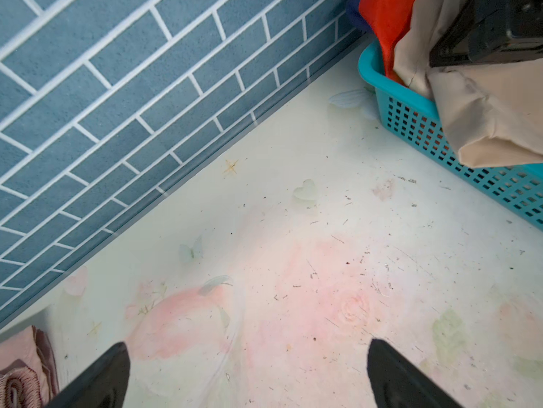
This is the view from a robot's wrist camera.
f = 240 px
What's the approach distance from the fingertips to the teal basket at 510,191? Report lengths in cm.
16.9
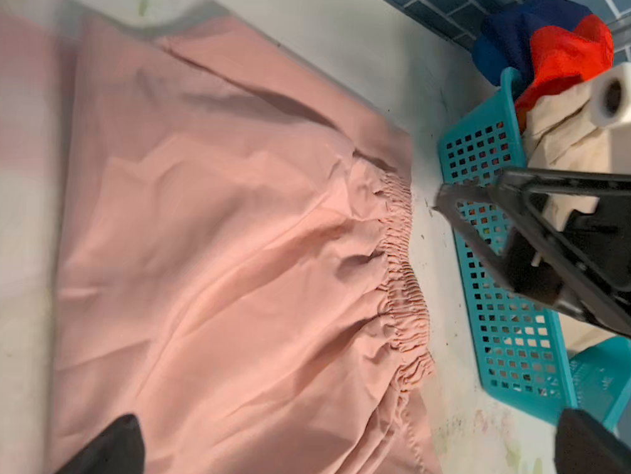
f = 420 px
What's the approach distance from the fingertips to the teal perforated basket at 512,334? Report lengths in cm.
25.7
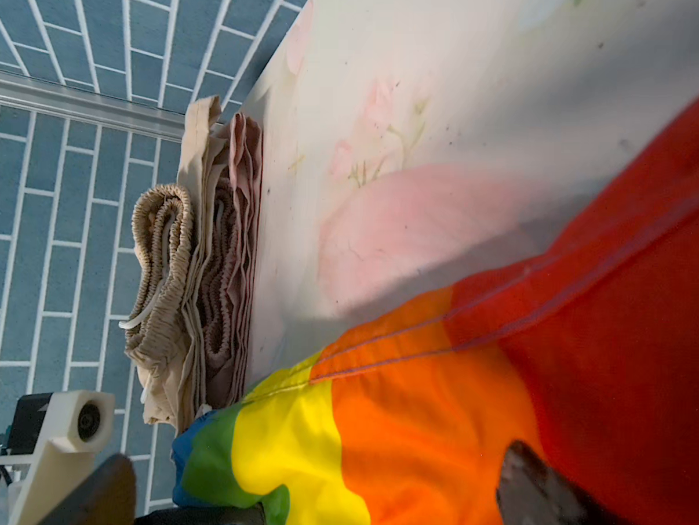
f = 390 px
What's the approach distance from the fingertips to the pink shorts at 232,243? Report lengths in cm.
25.7
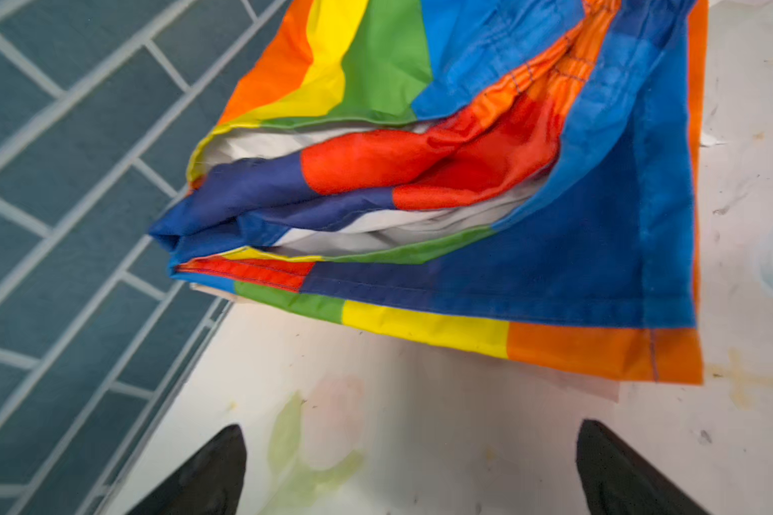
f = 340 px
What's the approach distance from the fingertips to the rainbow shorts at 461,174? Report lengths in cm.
6.0
